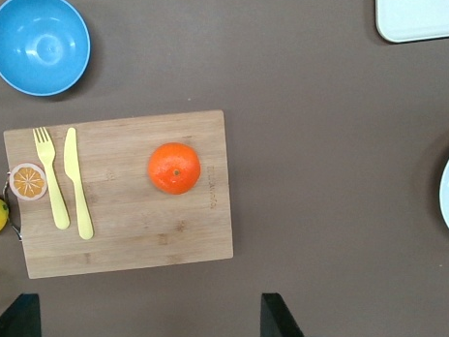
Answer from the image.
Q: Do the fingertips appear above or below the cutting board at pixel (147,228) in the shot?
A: Below
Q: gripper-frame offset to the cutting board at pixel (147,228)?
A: Left: 3.4 cm, down: 8.2 cm and forward: 42.0 cm
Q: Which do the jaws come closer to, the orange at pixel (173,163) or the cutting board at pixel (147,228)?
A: The orange
